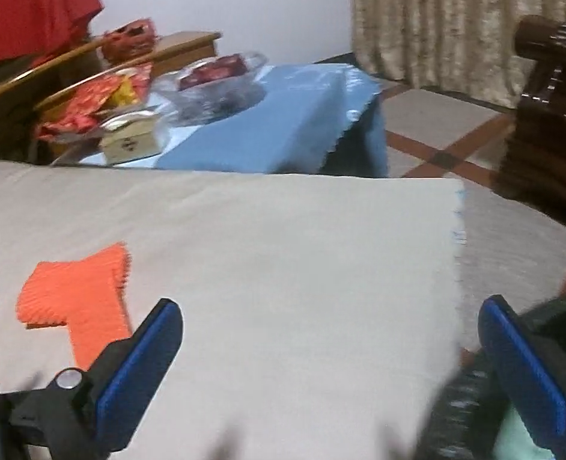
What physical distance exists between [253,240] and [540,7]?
6.224 ft

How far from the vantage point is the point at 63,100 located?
115.9cm

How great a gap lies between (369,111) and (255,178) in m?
0.60

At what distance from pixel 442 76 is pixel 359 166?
4.510 feet

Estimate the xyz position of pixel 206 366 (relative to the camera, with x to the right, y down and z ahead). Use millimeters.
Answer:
(-67, 117, 299)

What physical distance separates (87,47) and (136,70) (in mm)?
596

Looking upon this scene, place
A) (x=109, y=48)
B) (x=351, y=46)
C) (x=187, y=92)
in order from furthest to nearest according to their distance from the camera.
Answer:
(x=351, y=46), (x=109, y=48), (x=187, y=92)

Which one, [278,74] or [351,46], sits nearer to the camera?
[278,74]

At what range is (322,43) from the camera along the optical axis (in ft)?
7.35

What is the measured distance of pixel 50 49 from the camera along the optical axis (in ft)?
3.37

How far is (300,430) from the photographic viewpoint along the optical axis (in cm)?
24.3

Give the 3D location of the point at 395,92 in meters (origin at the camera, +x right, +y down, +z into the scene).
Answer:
(0.686, -0.844, 2.097)

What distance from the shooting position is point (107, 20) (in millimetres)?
1442

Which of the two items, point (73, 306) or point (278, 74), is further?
point (278, 74)

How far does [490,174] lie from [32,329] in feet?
4.84

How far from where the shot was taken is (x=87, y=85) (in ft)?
2.63

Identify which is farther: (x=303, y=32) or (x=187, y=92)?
(x=303, y=32)

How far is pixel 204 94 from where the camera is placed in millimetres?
681

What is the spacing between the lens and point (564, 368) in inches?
2.47

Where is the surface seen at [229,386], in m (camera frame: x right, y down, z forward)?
(-0.046, 0.127, 0.281)

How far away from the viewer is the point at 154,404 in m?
0.27

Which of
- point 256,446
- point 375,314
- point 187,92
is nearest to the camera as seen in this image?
point 256,446

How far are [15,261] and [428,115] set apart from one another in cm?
187.2
